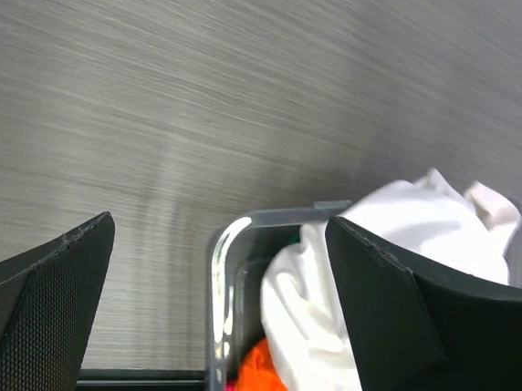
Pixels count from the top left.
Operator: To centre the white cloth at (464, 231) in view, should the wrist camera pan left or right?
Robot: Right
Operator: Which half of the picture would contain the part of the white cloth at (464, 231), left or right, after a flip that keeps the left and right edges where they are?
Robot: Right
